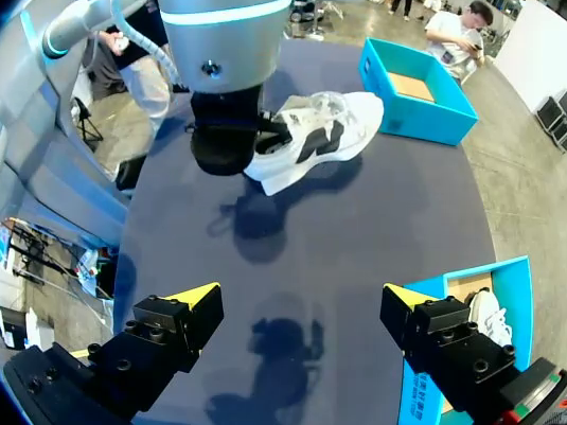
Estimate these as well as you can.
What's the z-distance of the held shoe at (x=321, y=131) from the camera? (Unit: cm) 33.1cm
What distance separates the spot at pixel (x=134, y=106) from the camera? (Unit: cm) 176.8cm
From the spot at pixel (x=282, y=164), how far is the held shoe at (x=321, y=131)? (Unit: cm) 8.1cm
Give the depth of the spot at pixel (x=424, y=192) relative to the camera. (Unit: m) 0.479m
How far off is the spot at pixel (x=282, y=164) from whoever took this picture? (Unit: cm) 34.3cm
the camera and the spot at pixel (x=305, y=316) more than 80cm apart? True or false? false
